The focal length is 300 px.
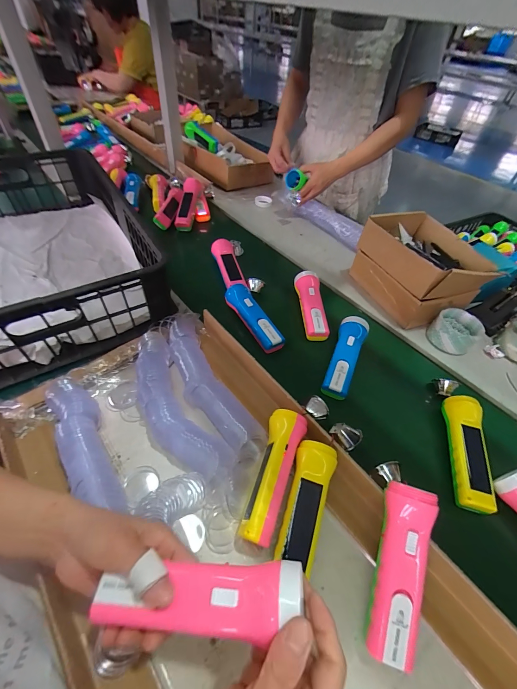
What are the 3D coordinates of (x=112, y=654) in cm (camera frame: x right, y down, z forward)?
(-13.6, 28.8, 27.5)

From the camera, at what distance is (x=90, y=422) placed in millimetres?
398

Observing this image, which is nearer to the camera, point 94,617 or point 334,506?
point 94,617

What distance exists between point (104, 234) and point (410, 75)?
0.894 meters

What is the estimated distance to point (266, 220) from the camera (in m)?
0.894

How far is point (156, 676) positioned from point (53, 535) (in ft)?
0.558

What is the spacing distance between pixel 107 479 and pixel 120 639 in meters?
0.166

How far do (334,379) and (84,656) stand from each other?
424mm

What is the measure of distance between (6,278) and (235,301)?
48.4 centimetres

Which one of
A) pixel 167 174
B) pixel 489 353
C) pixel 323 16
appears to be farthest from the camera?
pixel 167 174

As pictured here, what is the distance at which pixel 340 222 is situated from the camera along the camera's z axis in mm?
834

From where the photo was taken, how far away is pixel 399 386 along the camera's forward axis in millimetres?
543

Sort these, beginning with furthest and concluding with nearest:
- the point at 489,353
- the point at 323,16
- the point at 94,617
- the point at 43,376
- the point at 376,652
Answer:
the point at 323,16, the point at 489,353, the point at 43,376, the point at 376,652, the point at 94,617

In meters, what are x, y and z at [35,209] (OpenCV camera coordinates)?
(-0.612, -0.370, 0.813)

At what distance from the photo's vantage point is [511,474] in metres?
0.394

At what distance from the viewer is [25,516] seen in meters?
0.263

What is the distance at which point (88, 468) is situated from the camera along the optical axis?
36.5cm

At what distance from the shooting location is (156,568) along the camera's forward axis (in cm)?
22.3

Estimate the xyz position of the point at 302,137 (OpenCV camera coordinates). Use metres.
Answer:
(0.150, -0.701, 1.000)

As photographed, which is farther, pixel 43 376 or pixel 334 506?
pixel 43 376

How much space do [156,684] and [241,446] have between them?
0.228m

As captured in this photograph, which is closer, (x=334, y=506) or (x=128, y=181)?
(x=334, y=506)

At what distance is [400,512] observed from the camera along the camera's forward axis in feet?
1.007
